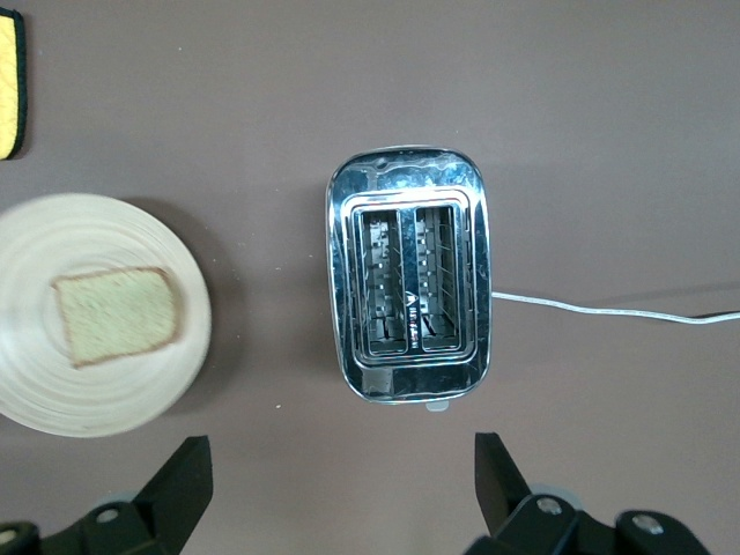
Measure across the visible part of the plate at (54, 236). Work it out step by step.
Real size ≈ 32.2 cm
Opposite edges: (105, 197), (105, 435)
Apparent size = 435 - 197 = 238 px
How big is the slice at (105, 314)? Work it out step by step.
Real size ≈ 15.3 cm
Opposite edges: (64, 323), (177, 299)
Apparent size = √((177 - 64)² + (323 - 299)²) = 116 px
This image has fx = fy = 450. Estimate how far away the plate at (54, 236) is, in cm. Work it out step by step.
Depth = focal length · real size / apparent size = 450 · 32.2 / 238 = 60.9 cm
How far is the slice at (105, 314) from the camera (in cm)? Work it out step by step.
Depth = focal length · real size / apparent size = 450 · 15.3 / 116 = 59.4 cm
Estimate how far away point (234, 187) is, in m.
0.591
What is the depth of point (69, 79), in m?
0.573
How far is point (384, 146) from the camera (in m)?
0.581
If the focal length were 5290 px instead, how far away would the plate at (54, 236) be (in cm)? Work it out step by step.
Depth = focal length · real size / apparent size = 5290 · 32.2 / 238 = 715.7 cm
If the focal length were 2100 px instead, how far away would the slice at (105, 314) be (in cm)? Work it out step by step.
Depth = focal length · real size / apparent size = 2100 · 15.3 / 116 = 277.0 cm
